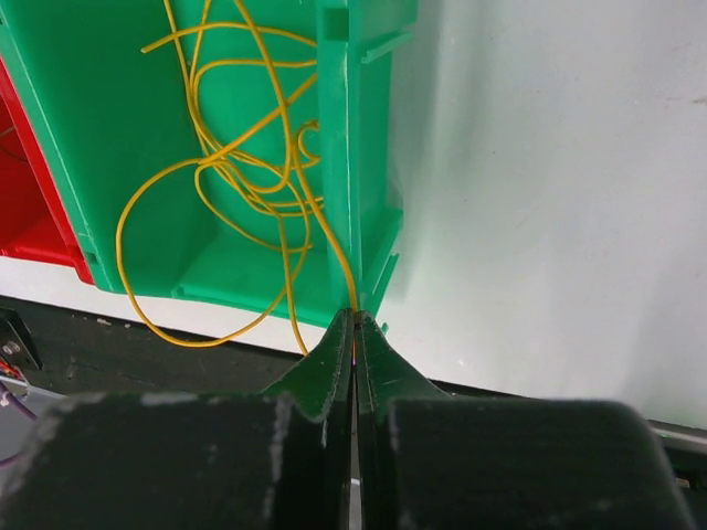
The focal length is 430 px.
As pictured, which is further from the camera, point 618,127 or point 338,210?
point 618,127

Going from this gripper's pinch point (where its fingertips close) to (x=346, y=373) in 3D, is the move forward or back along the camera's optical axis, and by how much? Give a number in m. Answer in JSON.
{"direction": "back", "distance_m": 0.060}

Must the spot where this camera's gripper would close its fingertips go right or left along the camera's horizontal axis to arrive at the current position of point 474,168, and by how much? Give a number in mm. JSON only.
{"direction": "right", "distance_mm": 52}

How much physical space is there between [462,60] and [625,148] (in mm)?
72

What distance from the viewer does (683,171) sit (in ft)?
0.531

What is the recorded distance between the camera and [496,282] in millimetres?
214

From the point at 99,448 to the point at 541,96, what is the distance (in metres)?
0.179

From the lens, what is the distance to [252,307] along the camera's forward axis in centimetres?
21.6

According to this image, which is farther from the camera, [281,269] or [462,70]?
[281,269]

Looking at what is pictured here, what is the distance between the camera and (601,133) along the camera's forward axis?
0.164m

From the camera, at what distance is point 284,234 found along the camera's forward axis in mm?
235

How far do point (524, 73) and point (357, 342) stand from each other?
124mm

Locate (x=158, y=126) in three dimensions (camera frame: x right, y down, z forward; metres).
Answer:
(-0.094, -0.066, 0.200)

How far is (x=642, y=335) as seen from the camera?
0.666 ft

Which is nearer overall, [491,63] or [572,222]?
[491,63]

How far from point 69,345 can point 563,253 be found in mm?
408

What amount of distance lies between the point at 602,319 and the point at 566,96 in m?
0.107

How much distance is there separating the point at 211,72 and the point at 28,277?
274 mm

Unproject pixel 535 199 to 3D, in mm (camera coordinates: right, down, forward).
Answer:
(76, -30, 186)

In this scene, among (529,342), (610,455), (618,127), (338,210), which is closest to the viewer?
(610,455)

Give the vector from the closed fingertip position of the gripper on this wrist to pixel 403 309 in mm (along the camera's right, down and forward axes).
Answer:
(27, 7, 93)

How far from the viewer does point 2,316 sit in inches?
15.01

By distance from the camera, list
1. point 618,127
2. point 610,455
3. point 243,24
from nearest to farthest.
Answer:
point 610,455, point 618,127, point 243,24

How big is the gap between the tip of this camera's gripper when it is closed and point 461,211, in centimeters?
8.2

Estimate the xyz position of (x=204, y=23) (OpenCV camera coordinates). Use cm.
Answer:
(-6.8, -10.7, 18.8)

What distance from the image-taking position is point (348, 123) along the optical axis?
0.123m

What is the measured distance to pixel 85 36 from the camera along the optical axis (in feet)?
0.527
